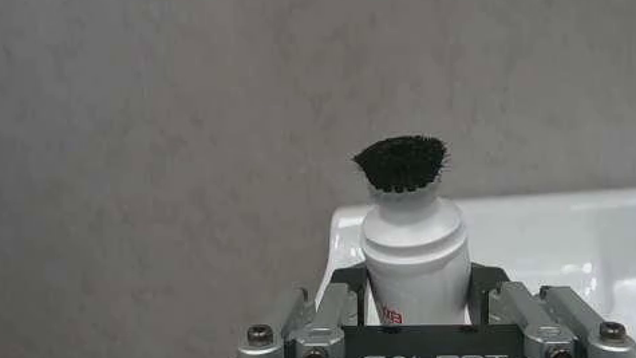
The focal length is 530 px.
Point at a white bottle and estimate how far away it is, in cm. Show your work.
Location: (413, 231)
Endpoints: (366, 261), (466, 250)
Size in pixels = √((466 - 366)² + (261 - 250)²) = 101 px
Physical size ≈ 3.7 cm
Depth = focal length · physical size / size in pixels = 530 · 3.7 / 101 = 19.4 cm
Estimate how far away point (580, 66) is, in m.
0.40
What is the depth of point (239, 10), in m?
0.41
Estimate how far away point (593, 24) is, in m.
0.39
